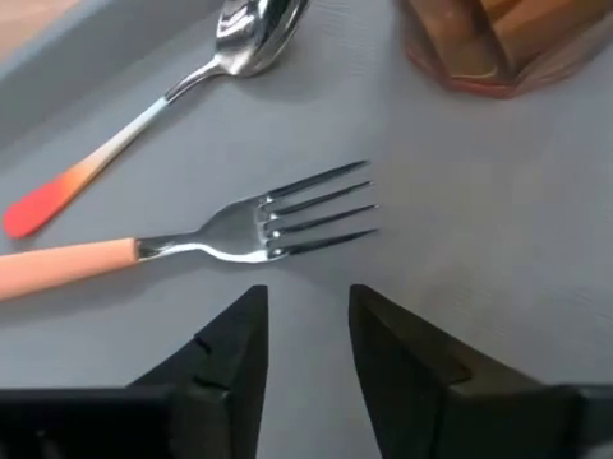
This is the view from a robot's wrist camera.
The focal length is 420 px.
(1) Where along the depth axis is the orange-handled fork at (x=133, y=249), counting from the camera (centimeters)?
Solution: 15.9cm
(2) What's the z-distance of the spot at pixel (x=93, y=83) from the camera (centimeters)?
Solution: 17.3cm
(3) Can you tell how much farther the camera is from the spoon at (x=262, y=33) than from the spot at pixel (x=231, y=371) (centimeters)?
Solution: 8.3cm
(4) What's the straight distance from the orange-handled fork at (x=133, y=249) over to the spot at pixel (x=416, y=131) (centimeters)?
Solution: 11.4cm
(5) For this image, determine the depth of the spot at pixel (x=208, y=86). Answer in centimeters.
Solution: 16.3cm
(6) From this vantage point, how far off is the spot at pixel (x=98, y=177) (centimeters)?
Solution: 17.3cm
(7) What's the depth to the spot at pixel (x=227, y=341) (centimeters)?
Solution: 7.1cm
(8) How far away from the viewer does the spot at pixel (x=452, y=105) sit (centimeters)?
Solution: 14.0cm
